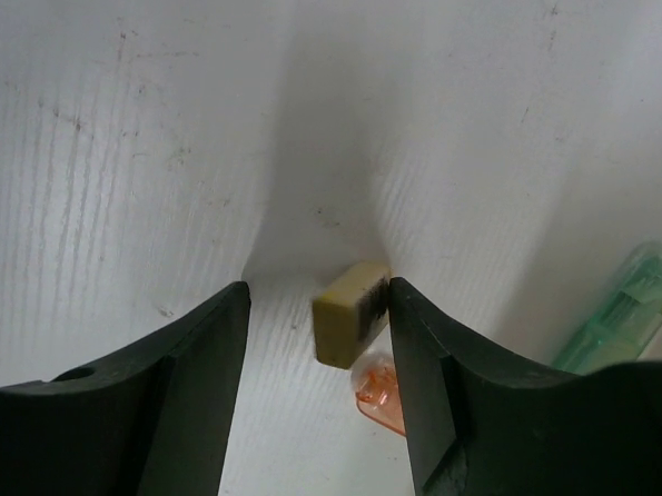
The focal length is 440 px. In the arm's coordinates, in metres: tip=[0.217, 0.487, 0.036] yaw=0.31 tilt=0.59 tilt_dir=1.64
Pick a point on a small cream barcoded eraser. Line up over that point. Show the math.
Small cream barcoded eraser: at (349, 315)
Going straight down, the gripper lands at: (318, 289)
Offset right in the picture: about 0.006 m
Offset up in the picture: about 0.003 m
Picture right, in the arm's axes = (cos(yaw), sin(yaw)) = (cos(0.31), sin(0.31)) = (0.952, 0.305)
Picture up, in the arm's axes = (-sin(yaw), cos(yaw)) = (-0.305, 0.952)
Move = offset right * picture right + offset up * picture up = 0.006 * (0.952, 0.305) + 0.003 * (-0.305, 0.952) = (0.005, 0.005) m
Goal = tip + move = (0.217, 0.487) + (0.005, 0.005) = (0.222, 0.492) m
Length of the move = sqrt(0.005^2 + 0.005^2) = 0.007 m
Lined up already (within 0.02 m)? 0.007 < 0.02, so yes
